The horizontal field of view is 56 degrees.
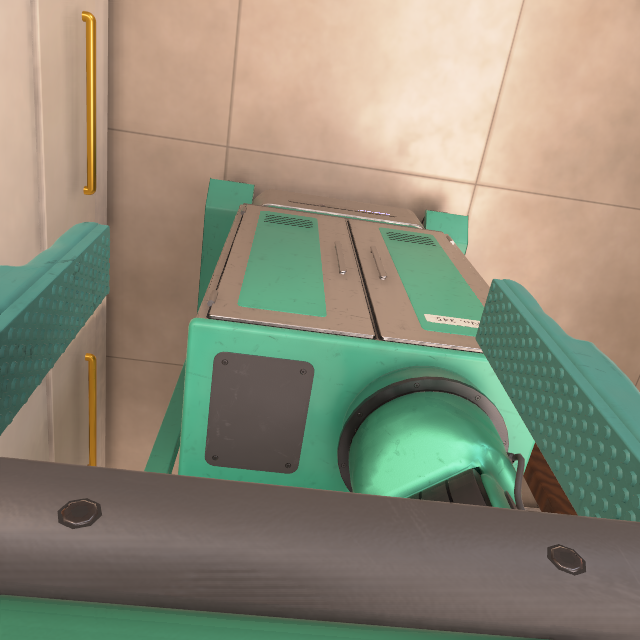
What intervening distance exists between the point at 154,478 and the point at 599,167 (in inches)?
57.26

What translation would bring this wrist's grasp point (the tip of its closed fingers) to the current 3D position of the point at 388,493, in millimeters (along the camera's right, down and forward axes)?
(69, 171, 345)

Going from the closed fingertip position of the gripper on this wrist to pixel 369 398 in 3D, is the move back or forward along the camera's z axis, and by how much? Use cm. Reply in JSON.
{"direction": "forward", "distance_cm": 40.3}

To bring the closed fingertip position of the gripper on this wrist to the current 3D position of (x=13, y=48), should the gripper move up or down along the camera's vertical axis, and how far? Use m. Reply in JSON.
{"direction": "up", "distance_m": 0.349}

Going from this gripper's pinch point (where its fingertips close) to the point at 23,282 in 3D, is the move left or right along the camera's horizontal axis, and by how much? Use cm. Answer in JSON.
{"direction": "left", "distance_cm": 6.5}

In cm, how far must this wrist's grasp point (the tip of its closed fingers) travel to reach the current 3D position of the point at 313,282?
56.3

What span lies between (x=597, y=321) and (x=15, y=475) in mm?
1594

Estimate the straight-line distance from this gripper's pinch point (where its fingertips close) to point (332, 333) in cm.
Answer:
44.3

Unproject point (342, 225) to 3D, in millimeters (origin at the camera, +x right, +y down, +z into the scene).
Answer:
(39, -165, 1055)

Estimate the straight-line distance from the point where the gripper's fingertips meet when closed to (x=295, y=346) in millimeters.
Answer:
424

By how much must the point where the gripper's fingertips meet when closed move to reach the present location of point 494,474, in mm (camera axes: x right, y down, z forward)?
(163, 151, 336)

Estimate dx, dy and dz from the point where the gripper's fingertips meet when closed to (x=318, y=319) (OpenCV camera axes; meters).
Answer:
(0.005, 0.012, 0.461)

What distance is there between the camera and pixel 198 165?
4.295 ft

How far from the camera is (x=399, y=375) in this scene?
629 mm

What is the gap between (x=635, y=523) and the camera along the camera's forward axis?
0.08 metres

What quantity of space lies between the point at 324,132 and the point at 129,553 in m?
1.29

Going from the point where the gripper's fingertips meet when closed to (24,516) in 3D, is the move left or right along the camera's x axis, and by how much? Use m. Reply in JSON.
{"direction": "left", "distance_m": 0.027}

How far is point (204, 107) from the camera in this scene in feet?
4.13

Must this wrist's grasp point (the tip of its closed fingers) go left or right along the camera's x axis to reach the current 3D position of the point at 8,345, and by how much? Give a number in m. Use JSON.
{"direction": "left", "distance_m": 0.061}

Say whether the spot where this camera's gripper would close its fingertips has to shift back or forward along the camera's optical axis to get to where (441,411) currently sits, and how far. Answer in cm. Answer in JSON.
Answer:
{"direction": "forward", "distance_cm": 36.5}
